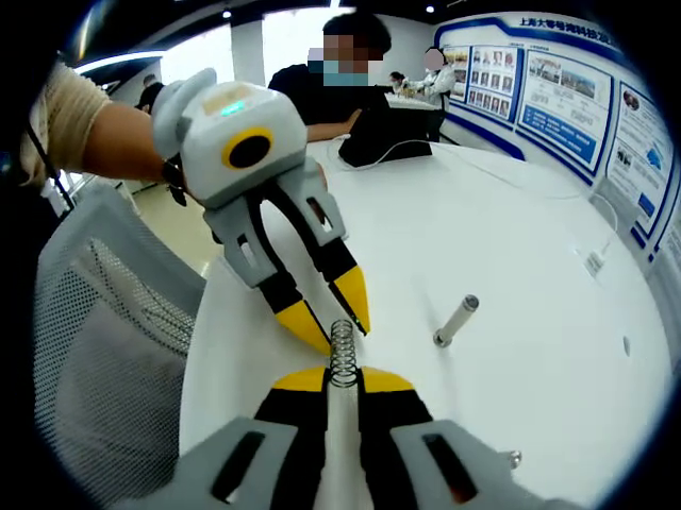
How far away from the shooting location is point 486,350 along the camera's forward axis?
0.157 metres

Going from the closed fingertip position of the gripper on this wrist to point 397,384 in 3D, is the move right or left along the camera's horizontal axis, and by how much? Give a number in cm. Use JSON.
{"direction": "right", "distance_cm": 1.9}

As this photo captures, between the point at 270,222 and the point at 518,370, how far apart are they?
0.324 m

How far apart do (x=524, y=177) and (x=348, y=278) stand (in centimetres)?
64.6

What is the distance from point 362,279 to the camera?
0.148m

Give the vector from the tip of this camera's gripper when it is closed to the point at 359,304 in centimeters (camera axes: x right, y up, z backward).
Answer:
(0.6, 3.4, -2.2)

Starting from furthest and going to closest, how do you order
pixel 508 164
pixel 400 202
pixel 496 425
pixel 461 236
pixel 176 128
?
pixel 508 164, pixel 400 202, pixel 461 236, pixel 496 425, pixel 176 128

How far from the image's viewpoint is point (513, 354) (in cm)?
14.9

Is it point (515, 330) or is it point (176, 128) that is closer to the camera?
point (176, 128)

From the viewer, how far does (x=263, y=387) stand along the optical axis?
0.463ft

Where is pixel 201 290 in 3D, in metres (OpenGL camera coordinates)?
(-0.156, -0.030, -0.207)

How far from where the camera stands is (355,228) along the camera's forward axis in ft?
0.874

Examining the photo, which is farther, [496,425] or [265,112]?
[496,425]

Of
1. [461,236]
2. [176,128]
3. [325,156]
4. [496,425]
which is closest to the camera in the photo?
[176,128]

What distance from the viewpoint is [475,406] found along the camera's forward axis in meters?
0.125

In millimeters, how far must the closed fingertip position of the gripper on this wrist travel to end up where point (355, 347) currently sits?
41

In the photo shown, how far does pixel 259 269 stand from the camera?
0.436 ft

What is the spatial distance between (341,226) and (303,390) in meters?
0.103

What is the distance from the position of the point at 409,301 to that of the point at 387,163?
326 mm

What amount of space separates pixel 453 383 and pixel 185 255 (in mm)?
1740

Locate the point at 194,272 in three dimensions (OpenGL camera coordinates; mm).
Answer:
(-165, -10, -205)

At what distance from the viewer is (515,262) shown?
0.228m

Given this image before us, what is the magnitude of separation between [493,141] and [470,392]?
323.6cm

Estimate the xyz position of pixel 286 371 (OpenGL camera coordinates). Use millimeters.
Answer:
(-44, -82, -152)

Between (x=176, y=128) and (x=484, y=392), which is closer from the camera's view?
(x=176, y=128)

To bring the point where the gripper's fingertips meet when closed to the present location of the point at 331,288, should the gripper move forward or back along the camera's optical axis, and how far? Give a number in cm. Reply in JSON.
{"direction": "forward", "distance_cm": 2.4}

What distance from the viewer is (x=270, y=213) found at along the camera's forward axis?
292 millimetres
